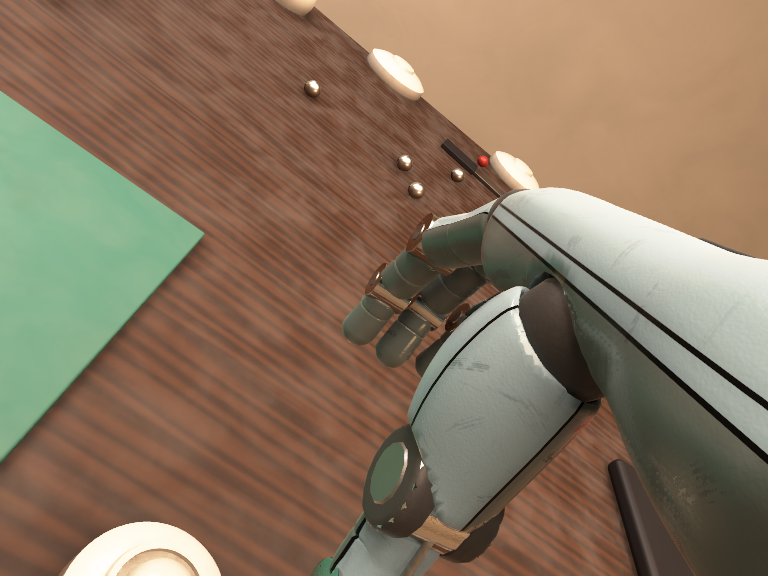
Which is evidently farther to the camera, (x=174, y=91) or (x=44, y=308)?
(x=174, y=91)

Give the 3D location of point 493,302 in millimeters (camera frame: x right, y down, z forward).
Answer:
(22, 3, 114)

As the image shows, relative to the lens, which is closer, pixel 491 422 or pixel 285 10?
pixel 491 422

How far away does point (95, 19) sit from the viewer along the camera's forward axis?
59.9 cm

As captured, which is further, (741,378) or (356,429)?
(356,429)

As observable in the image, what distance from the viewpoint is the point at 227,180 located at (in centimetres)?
55.8

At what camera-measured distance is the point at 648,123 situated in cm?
218.3

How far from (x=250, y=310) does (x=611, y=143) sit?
2121 millimetres

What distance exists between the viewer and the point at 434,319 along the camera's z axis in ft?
0.801

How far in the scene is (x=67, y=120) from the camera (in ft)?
1.539

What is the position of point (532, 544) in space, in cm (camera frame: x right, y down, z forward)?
(12.6, 21.8, 48.9)

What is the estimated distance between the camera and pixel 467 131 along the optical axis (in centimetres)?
229.6

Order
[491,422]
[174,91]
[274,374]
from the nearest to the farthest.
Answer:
1. [491,422]
2. [274,374]
3. [174,91]

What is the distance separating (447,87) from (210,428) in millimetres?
2074

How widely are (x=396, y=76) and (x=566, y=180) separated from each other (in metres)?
1.427

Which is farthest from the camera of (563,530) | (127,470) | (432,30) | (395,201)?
(432,30)

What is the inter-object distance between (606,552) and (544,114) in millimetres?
1950

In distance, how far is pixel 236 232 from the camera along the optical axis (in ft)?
1.684

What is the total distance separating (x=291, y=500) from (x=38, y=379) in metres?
0.164

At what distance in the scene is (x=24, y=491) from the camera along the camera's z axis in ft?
0.907

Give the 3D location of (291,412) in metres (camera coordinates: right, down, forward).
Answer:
(-0.067, 0.090, 0.416)

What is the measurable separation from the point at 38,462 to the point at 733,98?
8.012 ft

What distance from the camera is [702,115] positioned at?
7.025 feet
